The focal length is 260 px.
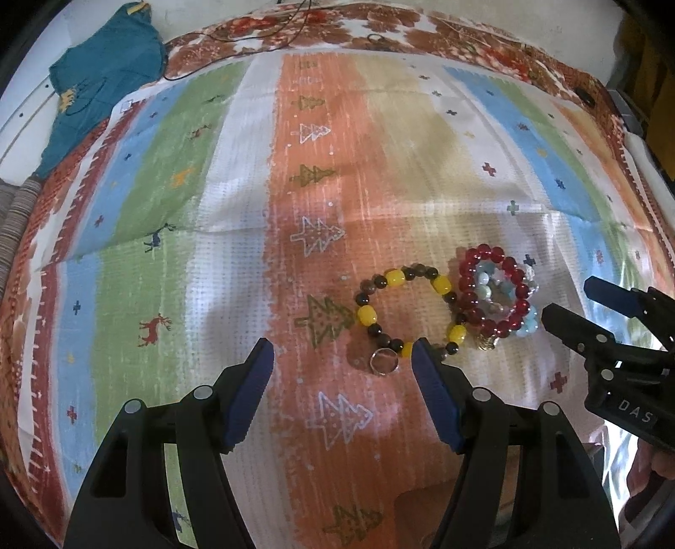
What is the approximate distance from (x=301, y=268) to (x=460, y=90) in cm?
40.2

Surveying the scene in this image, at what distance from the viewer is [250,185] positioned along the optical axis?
21.5 centimetres

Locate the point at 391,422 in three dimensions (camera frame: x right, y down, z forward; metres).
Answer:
(0.032, 0.094, 0.150)

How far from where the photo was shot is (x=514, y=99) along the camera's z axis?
0.340 meters

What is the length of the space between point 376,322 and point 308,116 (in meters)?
0.241

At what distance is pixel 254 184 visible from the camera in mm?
216

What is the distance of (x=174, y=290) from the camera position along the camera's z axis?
0.173 metres

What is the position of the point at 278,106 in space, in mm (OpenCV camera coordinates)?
(-79, -214, 265)

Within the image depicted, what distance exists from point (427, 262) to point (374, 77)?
314mm

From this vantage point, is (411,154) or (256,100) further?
(256,100)

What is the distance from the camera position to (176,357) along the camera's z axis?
0.156 metres

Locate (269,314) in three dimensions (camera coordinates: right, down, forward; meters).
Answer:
(-0.050, 0.025, 0.173)

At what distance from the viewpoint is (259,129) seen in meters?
0.246

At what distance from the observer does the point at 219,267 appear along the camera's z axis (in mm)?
183

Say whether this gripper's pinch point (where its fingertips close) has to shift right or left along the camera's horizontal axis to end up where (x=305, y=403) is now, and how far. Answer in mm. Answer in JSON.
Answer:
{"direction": "left", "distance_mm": 23}

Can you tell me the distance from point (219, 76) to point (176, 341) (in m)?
0.438

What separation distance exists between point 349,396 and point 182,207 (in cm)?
21.5

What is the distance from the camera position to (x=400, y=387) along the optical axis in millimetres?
160

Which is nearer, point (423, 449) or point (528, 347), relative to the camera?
point (423, 449)

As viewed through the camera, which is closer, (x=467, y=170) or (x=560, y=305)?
(x=560, y=305)

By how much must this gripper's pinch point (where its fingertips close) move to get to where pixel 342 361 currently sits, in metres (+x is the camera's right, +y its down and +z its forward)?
(0.001, 0.019, 0.033)

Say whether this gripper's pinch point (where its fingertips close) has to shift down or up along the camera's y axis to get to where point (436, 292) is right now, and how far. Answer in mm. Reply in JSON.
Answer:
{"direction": "up", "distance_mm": 24}

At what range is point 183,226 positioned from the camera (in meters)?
0.194

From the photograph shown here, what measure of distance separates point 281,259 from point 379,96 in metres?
0.266

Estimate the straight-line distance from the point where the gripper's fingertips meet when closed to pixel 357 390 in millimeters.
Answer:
47

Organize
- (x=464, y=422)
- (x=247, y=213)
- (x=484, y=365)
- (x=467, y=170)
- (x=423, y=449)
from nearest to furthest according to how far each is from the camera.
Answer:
(x=464, y=422)
(x=423, y=449)
(x=484, y=365)
(x=247, y=213)
(x=467, y=170)

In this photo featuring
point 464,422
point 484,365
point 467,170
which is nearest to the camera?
point 464,422
